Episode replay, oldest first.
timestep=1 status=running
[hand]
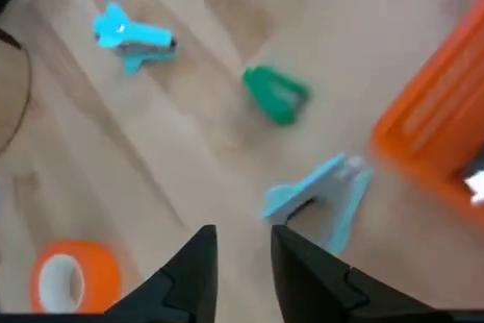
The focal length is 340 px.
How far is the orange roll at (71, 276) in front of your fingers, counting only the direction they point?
10.8 centimeters
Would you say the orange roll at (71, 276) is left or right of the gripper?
Left
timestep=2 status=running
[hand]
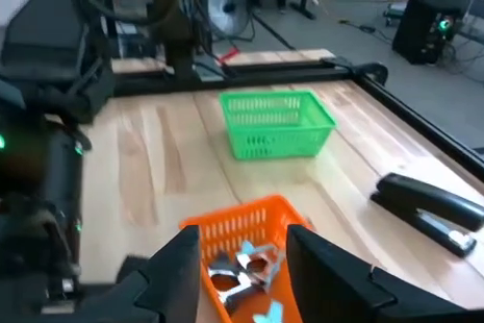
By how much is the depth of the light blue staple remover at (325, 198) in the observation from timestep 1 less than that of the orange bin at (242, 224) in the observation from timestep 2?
16.7 centimeters
